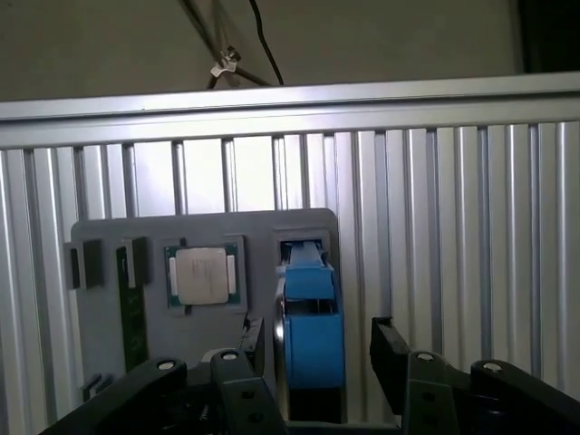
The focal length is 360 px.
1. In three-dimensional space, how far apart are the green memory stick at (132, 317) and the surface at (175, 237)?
65 millimetres
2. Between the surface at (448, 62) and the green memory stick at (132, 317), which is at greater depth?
The surface at (448, 62)
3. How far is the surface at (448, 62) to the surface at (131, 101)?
1029 millimetres
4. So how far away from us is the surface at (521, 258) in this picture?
280 millimetres
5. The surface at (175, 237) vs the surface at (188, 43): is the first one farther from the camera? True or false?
False
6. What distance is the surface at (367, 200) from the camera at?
279 millimetres
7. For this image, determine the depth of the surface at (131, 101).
276 millimetres
